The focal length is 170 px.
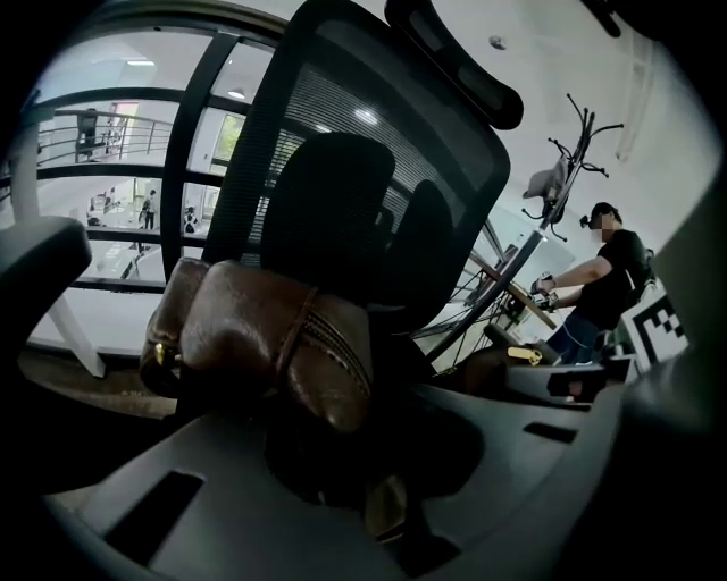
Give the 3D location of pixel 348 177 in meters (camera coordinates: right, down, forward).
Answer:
(-0.021, -0.141, 0.190)

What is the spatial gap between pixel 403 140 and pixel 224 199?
0.793 feet

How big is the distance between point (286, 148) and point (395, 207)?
0.534 feet

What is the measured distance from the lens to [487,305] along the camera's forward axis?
0.634m

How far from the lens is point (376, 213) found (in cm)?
23.0

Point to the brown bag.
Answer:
(262, 352)

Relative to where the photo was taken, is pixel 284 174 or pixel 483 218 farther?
pixel 483 218

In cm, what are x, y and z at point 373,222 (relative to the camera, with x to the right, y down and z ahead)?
(1.1, -9.6, 23.4)

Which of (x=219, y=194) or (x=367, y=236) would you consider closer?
(x=219, y=194)

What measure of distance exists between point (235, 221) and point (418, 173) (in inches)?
10.11

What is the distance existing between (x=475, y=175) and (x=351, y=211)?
0.287 meters

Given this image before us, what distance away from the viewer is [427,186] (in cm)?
24.5

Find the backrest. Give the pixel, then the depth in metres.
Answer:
[374, 149], 0.186 metres

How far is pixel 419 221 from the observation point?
26.7cm

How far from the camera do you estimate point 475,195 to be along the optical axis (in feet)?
0.987

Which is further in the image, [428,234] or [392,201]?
[428,234]

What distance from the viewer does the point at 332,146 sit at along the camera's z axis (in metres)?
0.165

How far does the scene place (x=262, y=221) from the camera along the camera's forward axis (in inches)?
6.50

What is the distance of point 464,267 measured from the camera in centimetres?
35.4
